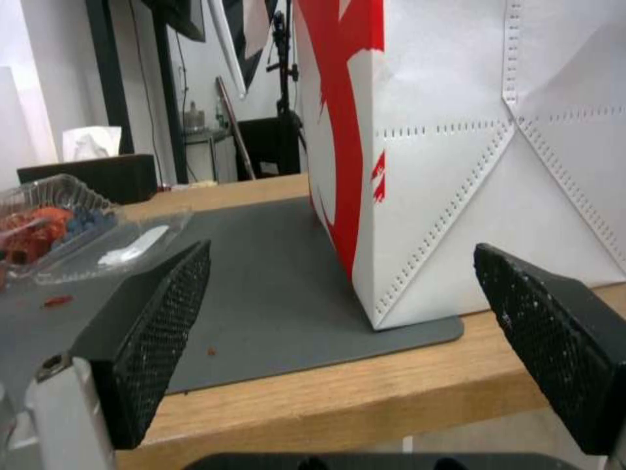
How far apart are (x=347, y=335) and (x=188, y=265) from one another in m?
0.145

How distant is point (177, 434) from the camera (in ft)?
0.571

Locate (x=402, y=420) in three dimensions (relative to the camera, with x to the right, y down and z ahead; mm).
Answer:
(49, 78, 177)

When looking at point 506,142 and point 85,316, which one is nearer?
point 506,142

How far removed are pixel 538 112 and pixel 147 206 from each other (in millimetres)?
687

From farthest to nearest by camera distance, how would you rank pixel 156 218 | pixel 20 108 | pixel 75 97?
pixel 75 97, pixel 20 108, pixel 156 218

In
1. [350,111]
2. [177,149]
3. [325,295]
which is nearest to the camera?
[350,111]

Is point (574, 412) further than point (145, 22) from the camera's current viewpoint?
No

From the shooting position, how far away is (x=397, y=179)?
7.72 inches

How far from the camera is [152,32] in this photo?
1248 millimetres

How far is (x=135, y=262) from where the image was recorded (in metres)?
0.385

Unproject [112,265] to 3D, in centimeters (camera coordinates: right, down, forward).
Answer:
(-24.5, 2.8, 38.2)

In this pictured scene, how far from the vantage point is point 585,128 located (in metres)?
0.207

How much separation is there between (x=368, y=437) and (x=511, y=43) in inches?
7.65

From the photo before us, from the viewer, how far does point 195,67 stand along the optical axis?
256.7 cm

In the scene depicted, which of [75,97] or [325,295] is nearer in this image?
[325,295]

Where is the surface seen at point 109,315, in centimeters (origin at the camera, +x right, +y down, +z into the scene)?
(-5.4, 1.6, 8.2)

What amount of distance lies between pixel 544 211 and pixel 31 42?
3.189 feet

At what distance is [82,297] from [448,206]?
1.152 feet

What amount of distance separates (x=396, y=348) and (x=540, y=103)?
0.149 metres

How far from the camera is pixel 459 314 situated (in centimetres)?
22.6

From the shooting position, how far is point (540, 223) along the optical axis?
217 mm

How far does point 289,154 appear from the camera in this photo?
2.356 meters
